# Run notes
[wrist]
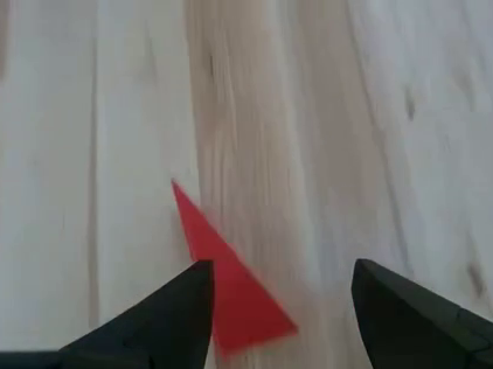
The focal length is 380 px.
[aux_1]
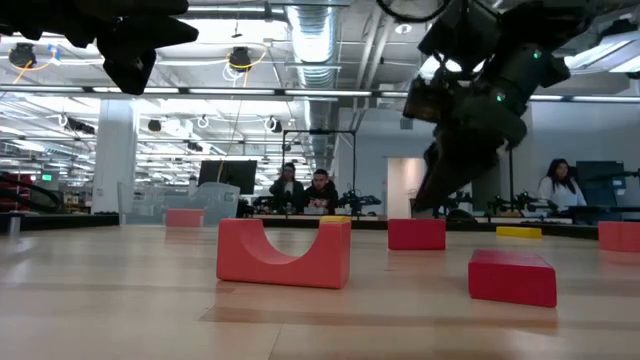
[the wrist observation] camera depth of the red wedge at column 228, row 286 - 14.2cm
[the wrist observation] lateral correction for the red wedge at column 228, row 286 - Left 1.9cm
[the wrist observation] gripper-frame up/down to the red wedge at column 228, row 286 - Down 2.0cm
